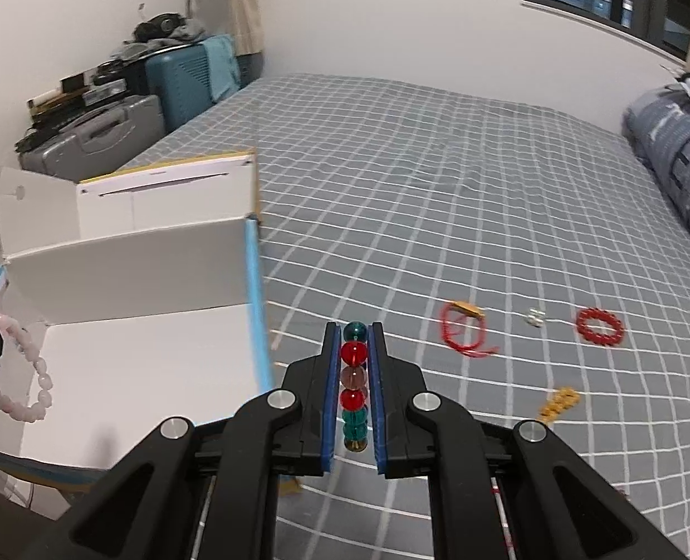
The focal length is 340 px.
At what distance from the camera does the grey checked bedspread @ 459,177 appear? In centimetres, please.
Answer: Approx. 68.2cm.
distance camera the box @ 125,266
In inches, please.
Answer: Approx. 12.6in.
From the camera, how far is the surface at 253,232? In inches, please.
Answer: Approx. 12.2in.
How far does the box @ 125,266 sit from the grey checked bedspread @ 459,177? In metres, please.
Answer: Approx. 0.641m.
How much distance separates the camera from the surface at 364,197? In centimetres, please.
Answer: Approx. 60.8cm.
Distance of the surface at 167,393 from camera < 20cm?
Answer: No.
